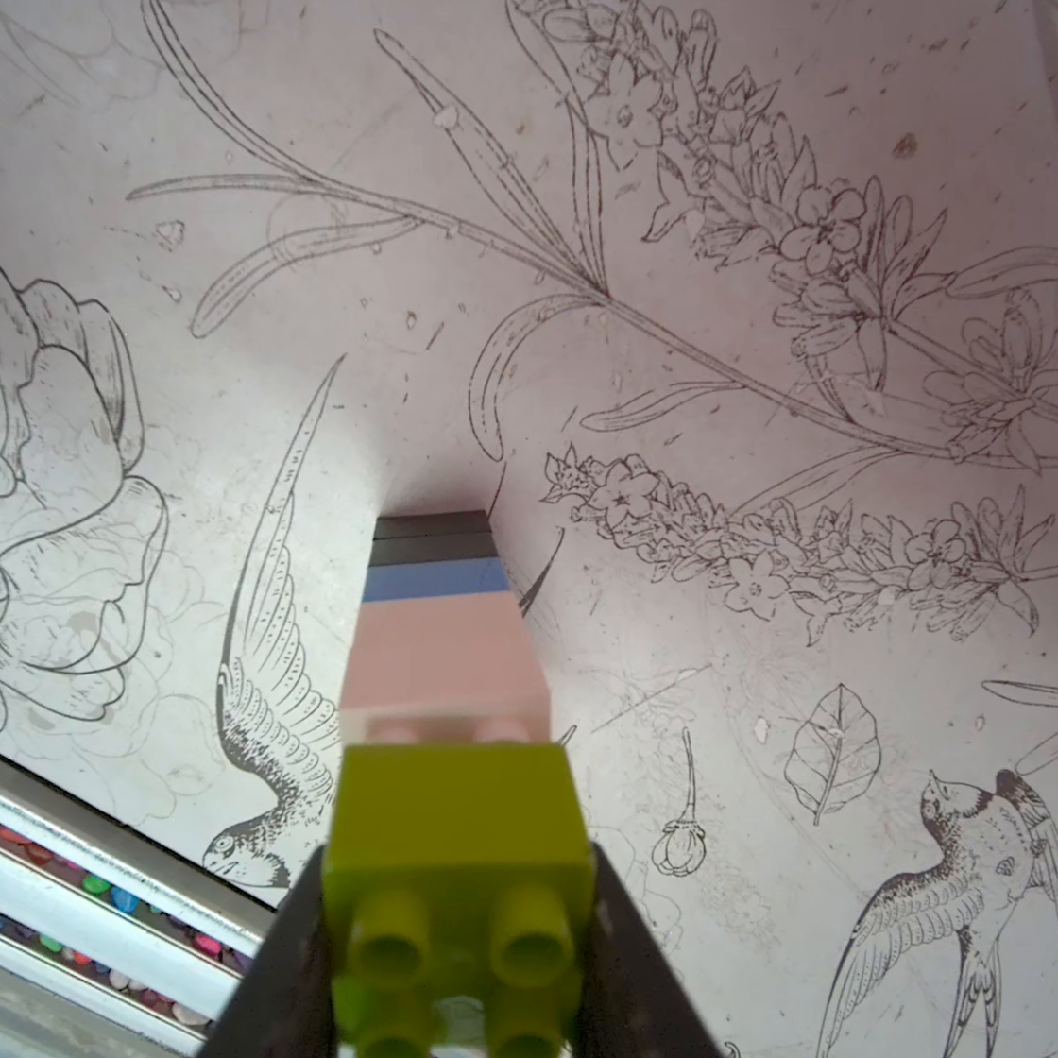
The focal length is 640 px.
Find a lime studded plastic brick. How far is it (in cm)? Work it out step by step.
Location: (455, 871)
Opposite edges: (324, 911), (590, 908)
Apparent size = √((590 - 324)² + (911 - 908)²) = 266 px
Physical size ≈ 3.0 cm
Distance from the camera = focal length · physical size / apparent size = 640 · 3.0 / 266 = 7.2 cm
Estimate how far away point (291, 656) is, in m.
0.194
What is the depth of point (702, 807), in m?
0.217
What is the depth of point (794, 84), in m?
0.161
